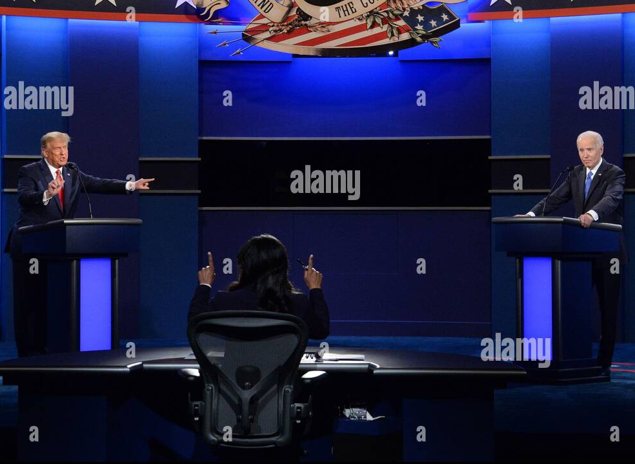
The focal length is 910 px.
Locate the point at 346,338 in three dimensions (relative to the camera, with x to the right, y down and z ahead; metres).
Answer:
(0.25, 0.92, 7.87)

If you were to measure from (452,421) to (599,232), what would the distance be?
8.30 feet

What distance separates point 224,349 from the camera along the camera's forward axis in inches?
122

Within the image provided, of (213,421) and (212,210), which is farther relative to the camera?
(212,210)

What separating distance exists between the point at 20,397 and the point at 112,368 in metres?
0.43

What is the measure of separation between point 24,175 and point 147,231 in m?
2.37

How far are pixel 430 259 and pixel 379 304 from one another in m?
0.61

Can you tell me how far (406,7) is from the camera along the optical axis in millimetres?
7919

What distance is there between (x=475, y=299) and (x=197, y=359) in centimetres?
531

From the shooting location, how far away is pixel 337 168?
8192 millimetres

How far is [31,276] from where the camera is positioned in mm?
5694

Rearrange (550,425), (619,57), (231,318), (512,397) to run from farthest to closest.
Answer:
1. (619,57)
2. (512,397)
3. (550,425)
4. (231,318)

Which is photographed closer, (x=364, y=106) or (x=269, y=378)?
(x=269, y=378)

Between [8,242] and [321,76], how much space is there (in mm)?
3469

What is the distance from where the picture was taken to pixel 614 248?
5.59 metres

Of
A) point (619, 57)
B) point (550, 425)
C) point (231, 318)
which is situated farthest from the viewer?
point (619, 57)

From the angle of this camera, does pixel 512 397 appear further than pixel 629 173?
No

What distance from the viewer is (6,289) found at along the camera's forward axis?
7793 millimetres

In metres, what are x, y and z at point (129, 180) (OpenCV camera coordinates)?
(-1.61, -0.44, 7.81)

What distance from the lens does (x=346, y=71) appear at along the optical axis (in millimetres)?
8204

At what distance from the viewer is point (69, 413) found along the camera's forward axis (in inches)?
137

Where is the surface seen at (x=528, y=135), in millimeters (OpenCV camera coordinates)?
(1825, -833, 7840)

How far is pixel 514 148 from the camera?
7863mm
